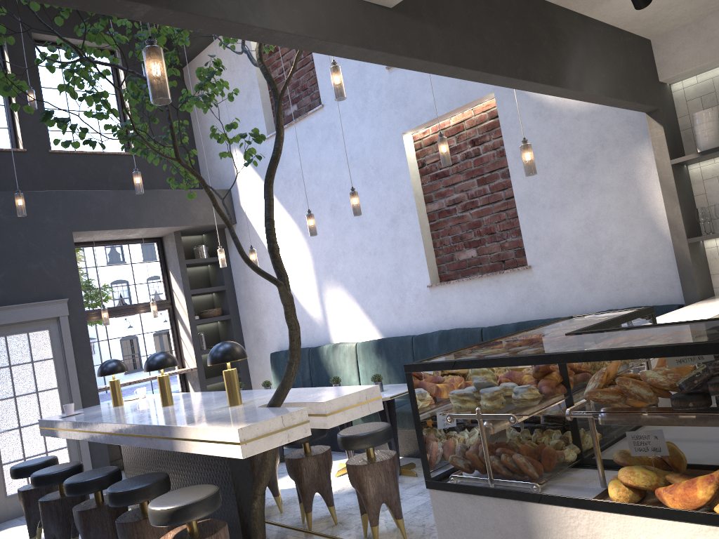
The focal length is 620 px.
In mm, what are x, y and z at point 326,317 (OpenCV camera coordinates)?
(-408, 516, 7620)

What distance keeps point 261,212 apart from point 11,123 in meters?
3.34

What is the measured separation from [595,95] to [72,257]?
6045 mm

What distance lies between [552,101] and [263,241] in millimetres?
4471

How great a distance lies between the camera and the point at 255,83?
8191mm

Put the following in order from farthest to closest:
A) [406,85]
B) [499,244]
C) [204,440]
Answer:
[406,85], [499,244], [204,440]

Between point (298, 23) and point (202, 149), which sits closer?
point (298, 23)

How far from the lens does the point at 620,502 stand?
170 centimetres

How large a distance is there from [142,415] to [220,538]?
1503mm

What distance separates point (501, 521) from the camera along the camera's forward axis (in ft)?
6.59

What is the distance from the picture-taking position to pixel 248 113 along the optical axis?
8.37 m

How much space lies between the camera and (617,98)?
3840 millimetres

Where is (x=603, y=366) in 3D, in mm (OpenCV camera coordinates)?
(667, 248, 1703)

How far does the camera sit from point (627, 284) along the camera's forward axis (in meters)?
4.87

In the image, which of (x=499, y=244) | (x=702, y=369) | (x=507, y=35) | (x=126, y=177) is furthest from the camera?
(x=126, y=177)

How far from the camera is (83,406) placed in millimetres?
7121

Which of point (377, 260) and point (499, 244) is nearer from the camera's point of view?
point (499, 244)

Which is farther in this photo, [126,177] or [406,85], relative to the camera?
[126,177]

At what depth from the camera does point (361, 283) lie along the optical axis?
23.3ft

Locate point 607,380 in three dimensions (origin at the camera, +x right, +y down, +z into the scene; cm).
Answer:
(68, 29, 170)

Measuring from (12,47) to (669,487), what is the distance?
8911 mm

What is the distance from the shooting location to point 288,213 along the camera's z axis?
26.1ft

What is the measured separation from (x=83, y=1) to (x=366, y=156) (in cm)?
521
